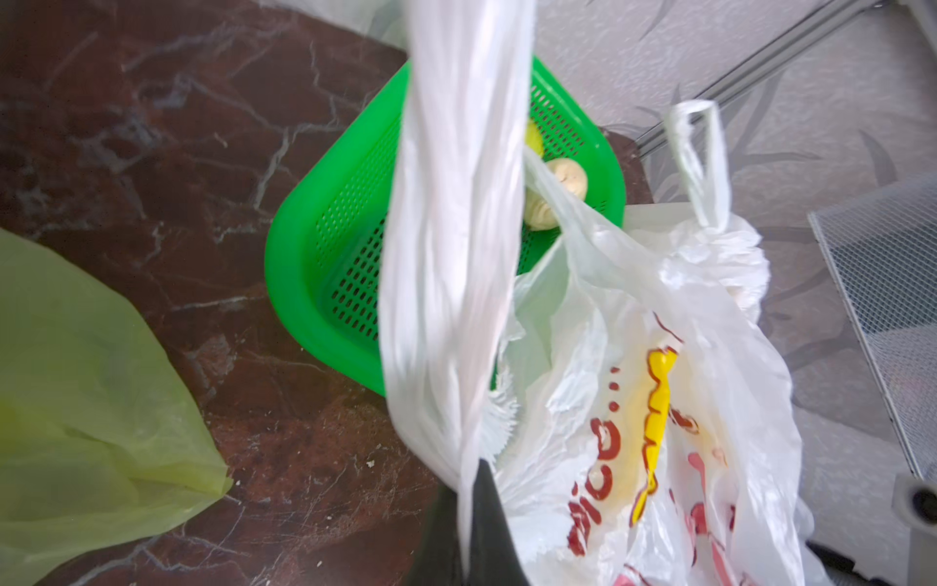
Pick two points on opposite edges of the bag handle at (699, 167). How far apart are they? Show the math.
True size ≈ 4.0 cm
Opposite edges: (679, 172), (727, 161)
Size in the image = sqrt((727 - 679)^2 + (172 - 161)^2) = 49 px
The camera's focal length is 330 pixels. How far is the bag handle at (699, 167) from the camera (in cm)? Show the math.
Distance from the camera = focal length * true size / size in the image = 330 * 4.0 / 49 = 26.9 cm
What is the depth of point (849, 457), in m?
0.52
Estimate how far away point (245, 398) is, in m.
0.23
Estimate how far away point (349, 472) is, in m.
0.25
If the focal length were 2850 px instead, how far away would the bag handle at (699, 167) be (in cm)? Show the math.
Distance from the camera = focal length * true size / size in the image = 2850 * 4.0 / 49 = 232.7 cm
